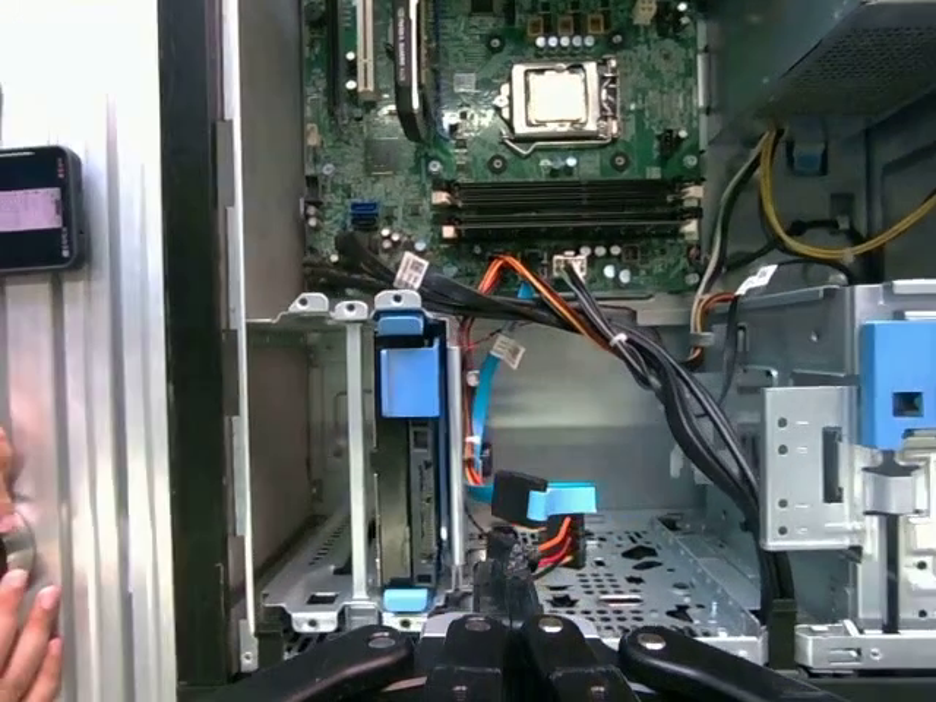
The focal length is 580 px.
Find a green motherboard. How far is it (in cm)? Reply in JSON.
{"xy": [478, 130], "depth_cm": 35.6}
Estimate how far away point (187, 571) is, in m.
0.206
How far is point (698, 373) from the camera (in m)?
0.317
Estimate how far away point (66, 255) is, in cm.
36.8
